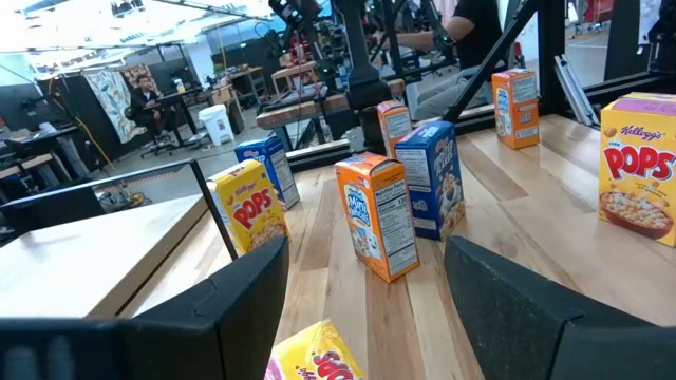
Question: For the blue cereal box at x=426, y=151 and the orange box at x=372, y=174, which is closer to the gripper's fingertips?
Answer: The orange box

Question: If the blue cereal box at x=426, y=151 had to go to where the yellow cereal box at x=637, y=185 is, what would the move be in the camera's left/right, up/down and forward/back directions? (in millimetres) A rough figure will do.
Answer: Right: 186 millimeters, down: 36 millimeters, back: 43 millimeters

